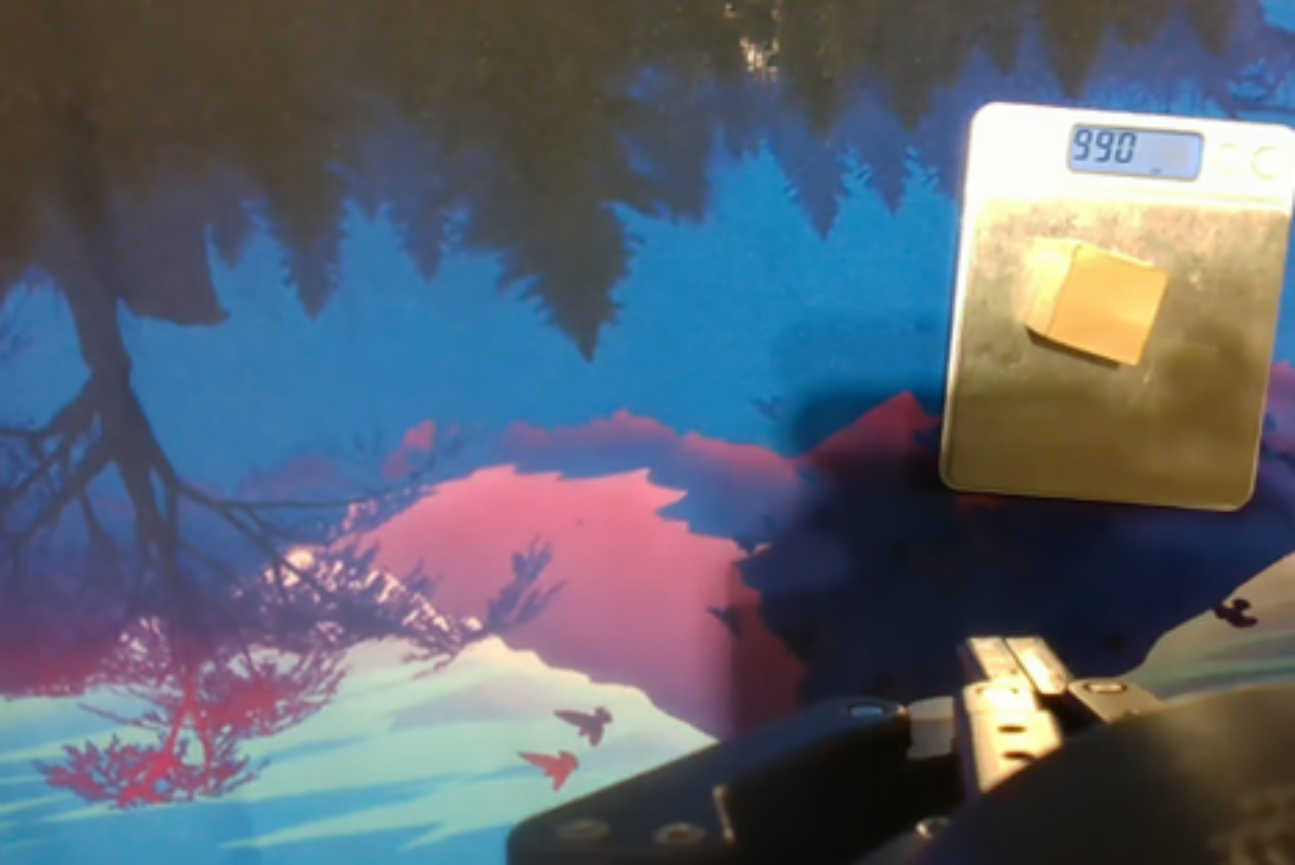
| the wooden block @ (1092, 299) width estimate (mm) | 29 |
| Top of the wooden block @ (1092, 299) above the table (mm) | 47 |
